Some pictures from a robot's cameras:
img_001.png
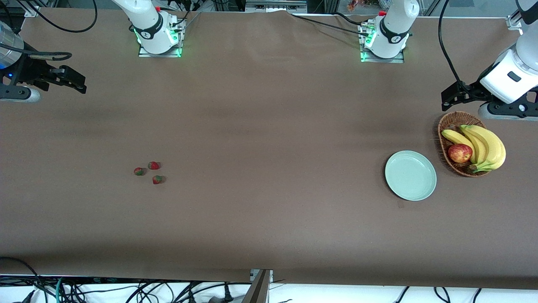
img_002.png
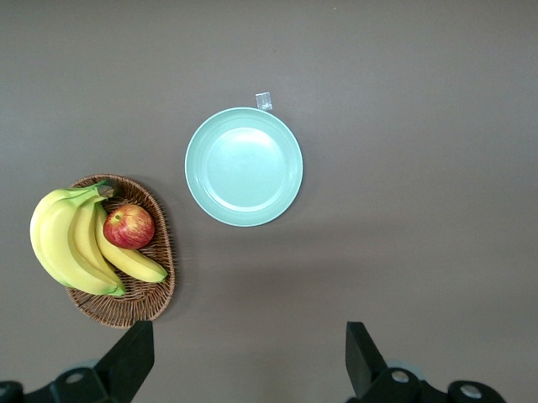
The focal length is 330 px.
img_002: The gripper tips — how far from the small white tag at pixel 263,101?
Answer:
45 cm.
